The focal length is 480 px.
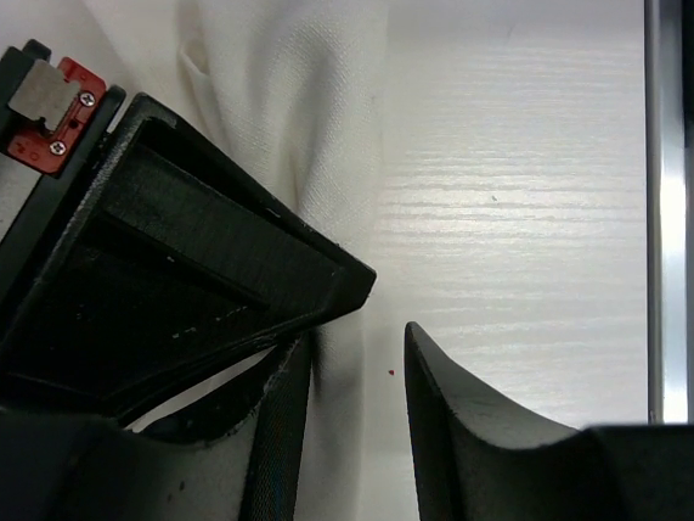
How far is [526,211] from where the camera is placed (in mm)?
168

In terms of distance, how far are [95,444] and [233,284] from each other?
3.04 inches

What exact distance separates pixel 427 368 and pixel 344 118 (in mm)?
78

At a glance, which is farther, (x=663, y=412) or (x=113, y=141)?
(x=663, y=412)

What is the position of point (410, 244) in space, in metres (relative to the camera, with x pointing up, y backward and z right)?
(0.006, -0.169, 0.022)

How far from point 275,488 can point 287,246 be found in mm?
57

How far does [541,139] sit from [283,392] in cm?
13.1

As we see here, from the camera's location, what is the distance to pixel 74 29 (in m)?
0.174

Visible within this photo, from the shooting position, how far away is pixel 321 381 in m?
0.164

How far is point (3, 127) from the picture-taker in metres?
0.074

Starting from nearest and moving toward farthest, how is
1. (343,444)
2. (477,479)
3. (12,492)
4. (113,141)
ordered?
1. (12,492)
2. (477,479)
3. (113,141)
4. (343,444)

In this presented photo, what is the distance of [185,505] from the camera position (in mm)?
52

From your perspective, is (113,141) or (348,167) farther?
(348,167)

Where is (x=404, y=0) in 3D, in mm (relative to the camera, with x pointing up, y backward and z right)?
(93, -172, 21)

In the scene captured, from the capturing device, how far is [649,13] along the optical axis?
0.170 metres

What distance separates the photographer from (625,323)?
0.166 meters

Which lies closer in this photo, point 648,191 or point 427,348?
point 427,348

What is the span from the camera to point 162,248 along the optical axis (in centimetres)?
10.0

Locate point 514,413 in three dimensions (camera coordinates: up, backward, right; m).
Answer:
(-0.026, -0.080, 0.029)

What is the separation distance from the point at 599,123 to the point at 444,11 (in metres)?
0.069

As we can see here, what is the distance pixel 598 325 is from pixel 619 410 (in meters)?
0.031

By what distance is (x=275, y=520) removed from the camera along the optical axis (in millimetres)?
85

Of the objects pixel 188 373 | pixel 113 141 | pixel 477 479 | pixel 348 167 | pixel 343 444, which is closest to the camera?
pixel 477 479
